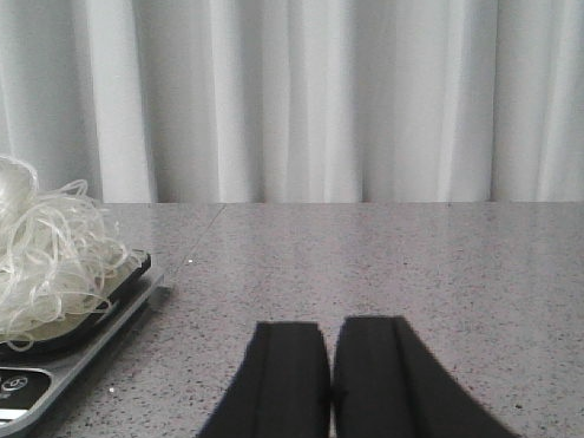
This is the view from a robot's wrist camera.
The z-distance from the camera to the spot at (569,174) is 70.1 centimetres.
The spot at (407,373) appears at a camera distance of 8.9 centimetres.
From where the picture was taken, the spot at (548,197) is about 71.3 centimetres away.
The spot at (314,13) sits 68.9 centimetres from the camera.
From the viewpoint of this photo, the spot at (238,326) is 41.5 centimetres away.
The straight-line distance between the spot at (569,174) and the spot at (238,326) is 49.1 centimetres.
Measured from the camera, the spot at (217,318) is 43.0 centimetres away.
In camera coordinates, the spot at (479,353) has a depth of 37.2 centimetres.
